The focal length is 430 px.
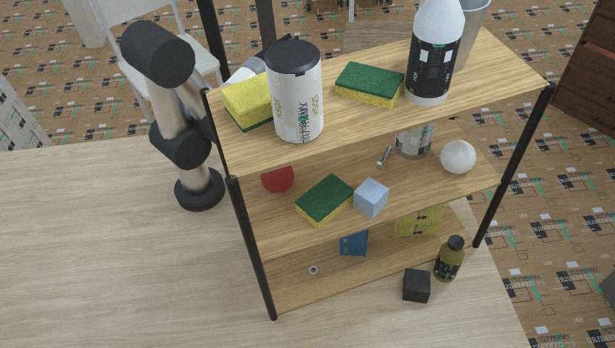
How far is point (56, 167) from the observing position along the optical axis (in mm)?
1201

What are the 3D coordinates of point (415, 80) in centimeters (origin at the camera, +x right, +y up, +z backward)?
(14.7, 12.7, -58.3)

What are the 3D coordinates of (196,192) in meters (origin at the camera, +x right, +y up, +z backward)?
(-0.272, -0.045, -1.050)

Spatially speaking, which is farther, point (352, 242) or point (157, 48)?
point (352, 242)

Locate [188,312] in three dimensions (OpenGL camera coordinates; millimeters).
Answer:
(-252, -292, -906)

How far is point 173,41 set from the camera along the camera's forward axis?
0.760 meters

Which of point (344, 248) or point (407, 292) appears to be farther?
point (344, 248)

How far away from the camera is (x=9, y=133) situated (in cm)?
182.2

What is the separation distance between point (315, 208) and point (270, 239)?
95 millimetres

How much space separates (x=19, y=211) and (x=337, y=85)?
955 millimetres

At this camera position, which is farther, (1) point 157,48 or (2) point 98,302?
(2) point 98,302

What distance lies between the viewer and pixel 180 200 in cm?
105.6

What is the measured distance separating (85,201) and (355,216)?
74.9 cm

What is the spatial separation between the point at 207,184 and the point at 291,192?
33.0 centimetres

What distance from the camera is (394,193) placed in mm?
788

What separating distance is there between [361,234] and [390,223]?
0.147m

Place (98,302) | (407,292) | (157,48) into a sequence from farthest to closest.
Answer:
(98,302) > (407,292) > (157,48)

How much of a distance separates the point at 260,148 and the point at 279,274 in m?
0.448

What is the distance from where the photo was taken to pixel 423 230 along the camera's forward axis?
38.25 inches

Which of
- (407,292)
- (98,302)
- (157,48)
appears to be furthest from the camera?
(98,302)

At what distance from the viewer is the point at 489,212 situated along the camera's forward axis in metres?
0.858

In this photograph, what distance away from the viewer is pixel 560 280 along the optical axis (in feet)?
6.183

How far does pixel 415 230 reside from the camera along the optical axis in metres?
0.970
